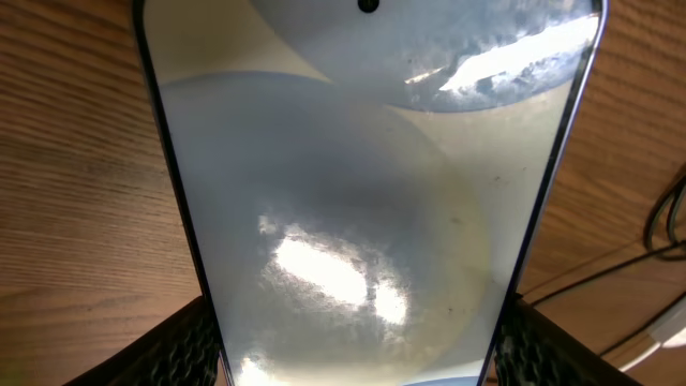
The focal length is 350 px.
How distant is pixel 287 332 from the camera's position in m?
0.088

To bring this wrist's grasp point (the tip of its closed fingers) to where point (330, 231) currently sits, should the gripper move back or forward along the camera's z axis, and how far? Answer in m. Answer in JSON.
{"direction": "back", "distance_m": 0.022}

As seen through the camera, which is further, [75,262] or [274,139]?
[75,262]

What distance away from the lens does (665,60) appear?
193 millimetres

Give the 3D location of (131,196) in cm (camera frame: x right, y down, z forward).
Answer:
(-10.3, 0.2, 16.7)

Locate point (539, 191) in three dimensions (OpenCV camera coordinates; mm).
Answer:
(39, 0, 69)

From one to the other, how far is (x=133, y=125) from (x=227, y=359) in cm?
10.8

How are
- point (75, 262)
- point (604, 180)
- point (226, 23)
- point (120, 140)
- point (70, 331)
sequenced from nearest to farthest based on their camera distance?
point (226, 23), point (120, 140), point (75, 262), point (70, 331), point (604, 180)

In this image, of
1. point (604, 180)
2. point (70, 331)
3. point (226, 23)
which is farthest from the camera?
point (604, 180)

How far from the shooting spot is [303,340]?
9.0cm

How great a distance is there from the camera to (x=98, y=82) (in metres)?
0.134

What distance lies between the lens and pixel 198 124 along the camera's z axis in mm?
63

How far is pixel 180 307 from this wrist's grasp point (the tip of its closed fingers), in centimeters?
16.7

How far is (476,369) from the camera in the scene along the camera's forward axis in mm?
96

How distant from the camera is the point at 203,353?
8.5cm

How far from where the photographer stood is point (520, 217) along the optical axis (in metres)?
0.072

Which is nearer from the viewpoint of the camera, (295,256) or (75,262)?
(295,256)

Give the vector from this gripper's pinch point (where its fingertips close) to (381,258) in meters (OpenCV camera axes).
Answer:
(0.009, -0.019, -0.018)

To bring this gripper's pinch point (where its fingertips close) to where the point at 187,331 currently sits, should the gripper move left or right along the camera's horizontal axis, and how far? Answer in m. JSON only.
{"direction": "left", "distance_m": 0.034}

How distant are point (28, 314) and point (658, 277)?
1.757 feet

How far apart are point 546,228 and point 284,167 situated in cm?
25.8

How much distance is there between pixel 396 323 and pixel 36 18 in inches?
6.04

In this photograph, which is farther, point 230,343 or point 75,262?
point 75,262

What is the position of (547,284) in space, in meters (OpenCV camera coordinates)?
(0.185, 0.083, 0.315)

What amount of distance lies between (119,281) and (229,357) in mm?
142

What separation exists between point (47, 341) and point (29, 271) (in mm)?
64

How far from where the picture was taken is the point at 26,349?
0.212 meters
